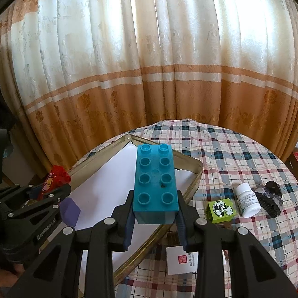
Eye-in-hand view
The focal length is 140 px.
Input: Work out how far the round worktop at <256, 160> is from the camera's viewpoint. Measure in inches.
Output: It's about 11 inches away.
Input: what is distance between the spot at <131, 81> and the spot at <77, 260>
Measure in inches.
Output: The distance is about 24 inches.
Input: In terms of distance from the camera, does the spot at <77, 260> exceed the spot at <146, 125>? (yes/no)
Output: no
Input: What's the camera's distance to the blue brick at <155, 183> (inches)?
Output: The camera is 4 inches from the blue brick at <155, 183>.
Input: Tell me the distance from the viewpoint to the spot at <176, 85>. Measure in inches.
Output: Close to 20 inches.
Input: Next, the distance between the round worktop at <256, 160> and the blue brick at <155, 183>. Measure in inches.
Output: Straight line: 12 inches.
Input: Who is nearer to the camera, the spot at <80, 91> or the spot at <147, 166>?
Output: Pretty sure it's the spot at <147, 166>.
